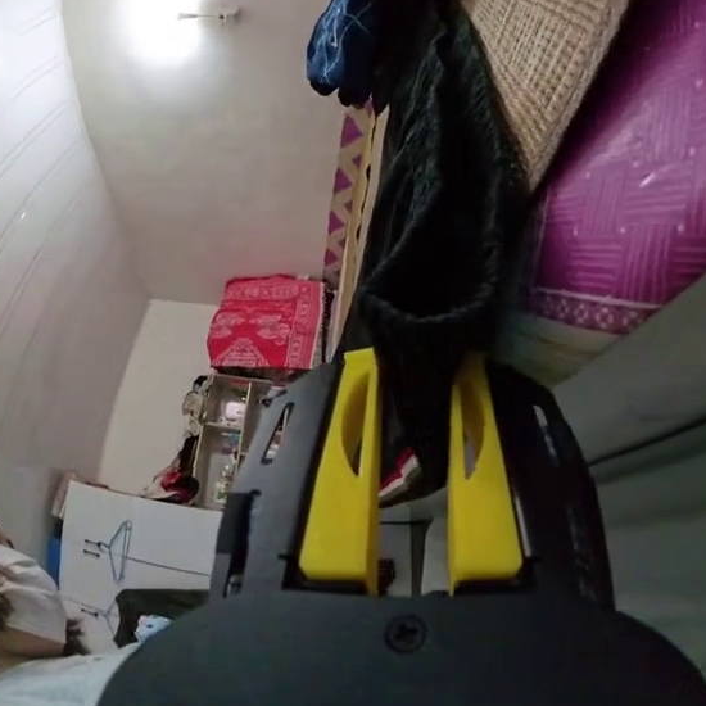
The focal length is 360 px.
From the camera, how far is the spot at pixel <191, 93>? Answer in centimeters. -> about 181.8 cm
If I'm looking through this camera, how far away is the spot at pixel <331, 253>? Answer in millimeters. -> about 2936 mm
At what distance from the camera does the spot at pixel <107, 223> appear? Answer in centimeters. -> about 260.1 cm
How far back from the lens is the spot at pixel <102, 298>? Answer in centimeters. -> about 280.5 cm
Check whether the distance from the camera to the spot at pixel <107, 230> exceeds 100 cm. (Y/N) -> Y
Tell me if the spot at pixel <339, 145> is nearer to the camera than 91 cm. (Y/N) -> N
